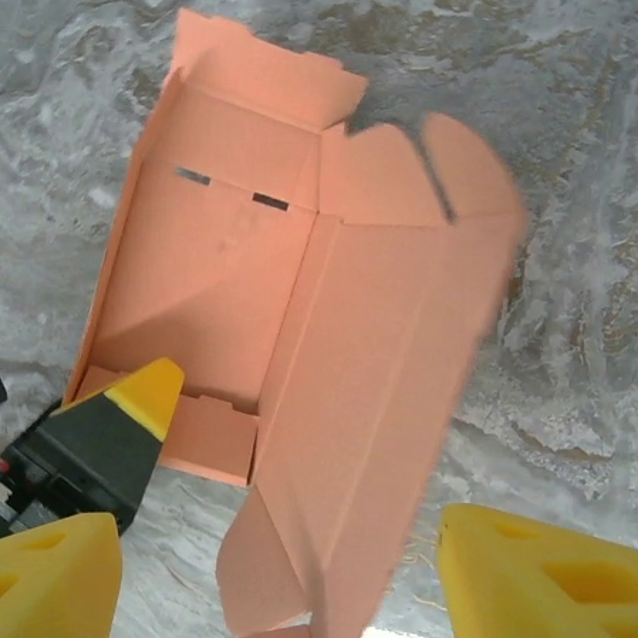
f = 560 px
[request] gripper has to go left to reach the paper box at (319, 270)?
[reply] no
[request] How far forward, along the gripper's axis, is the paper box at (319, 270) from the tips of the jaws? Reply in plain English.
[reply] I'd say 0.198m.
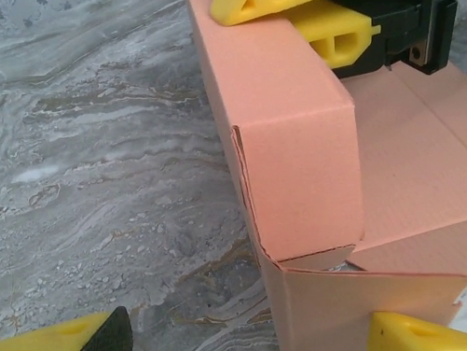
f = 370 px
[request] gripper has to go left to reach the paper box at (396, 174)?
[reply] no
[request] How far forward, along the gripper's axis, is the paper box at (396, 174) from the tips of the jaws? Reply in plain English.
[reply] I'd say 0.135m.
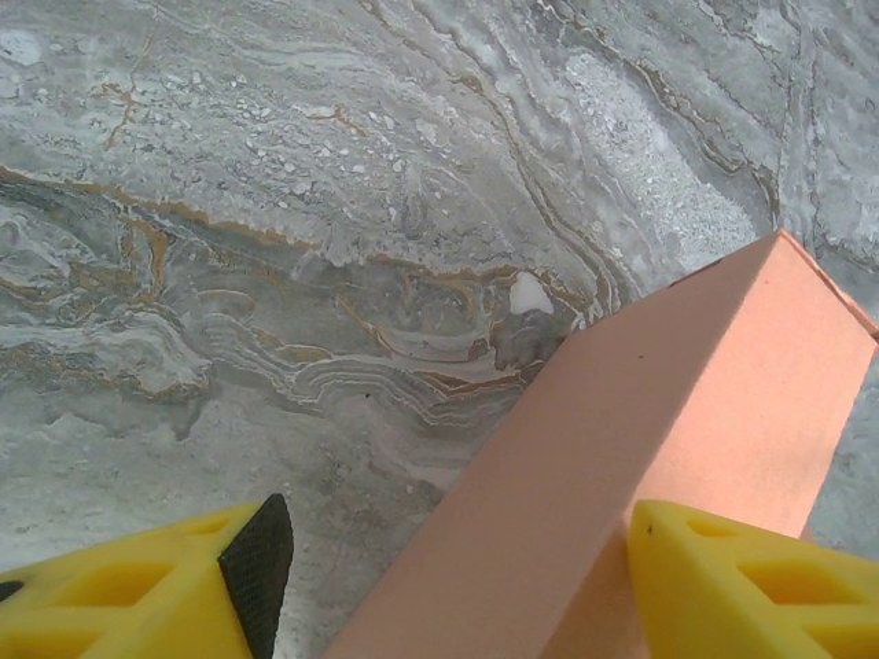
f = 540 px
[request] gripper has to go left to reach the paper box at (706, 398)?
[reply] no
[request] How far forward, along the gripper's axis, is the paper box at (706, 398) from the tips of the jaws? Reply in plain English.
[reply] I'd say 0.023m.
